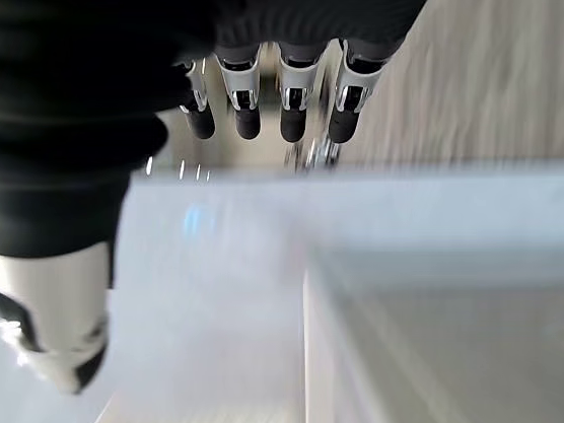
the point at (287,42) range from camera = 0.082 m
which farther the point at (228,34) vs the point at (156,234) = the point at (156,234)
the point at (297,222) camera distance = 0.516 m
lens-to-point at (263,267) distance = 0.522 m
